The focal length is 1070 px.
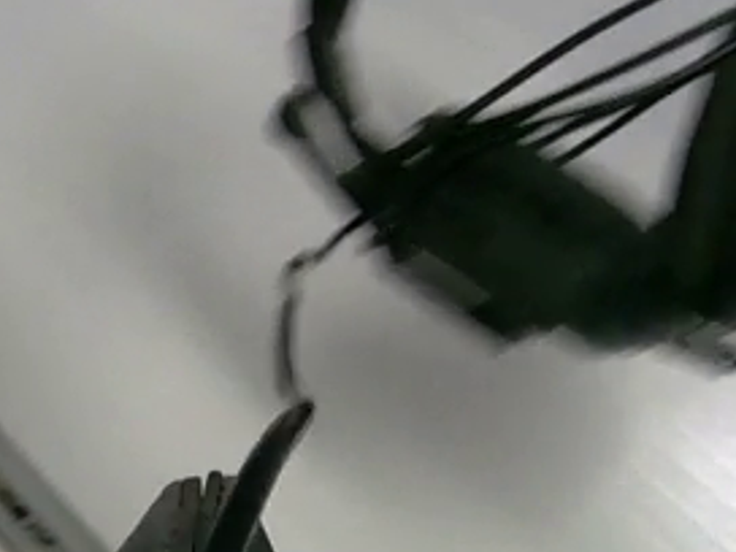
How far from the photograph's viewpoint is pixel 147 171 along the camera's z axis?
0.518 m

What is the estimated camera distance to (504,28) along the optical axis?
1.743ft

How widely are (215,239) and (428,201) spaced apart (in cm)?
20.0

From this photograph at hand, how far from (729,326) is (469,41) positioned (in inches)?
9.99

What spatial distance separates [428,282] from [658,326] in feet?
0.222

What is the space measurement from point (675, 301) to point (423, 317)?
7.09 inches

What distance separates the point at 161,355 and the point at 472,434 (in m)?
0.144

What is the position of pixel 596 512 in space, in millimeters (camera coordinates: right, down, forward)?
(94, 98, 449)

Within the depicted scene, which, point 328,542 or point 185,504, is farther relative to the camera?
point 328,542

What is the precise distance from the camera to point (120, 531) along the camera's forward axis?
0.458 meters

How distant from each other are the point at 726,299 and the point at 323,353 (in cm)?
21.1

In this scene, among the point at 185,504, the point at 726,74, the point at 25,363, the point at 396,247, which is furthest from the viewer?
the point at 25,363

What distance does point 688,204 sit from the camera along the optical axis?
0.309m

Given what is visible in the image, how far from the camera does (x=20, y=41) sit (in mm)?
549

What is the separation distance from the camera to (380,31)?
0.536m

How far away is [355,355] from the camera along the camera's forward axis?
1.573ft

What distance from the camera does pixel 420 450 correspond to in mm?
463

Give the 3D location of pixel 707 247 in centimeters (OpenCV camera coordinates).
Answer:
(9.2, -0.7, 30.6)

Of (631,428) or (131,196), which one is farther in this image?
(131,196)

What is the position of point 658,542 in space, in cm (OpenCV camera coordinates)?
(11.8, 10.9, 44.3)

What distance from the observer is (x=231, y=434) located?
470mm

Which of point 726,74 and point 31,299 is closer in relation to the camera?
point 726,74

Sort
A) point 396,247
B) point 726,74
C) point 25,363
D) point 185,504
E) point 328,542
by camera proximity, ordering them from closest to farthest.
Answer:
point 185,504 < point 726,74 < point 396,247 < point 328,542 < point 25,363
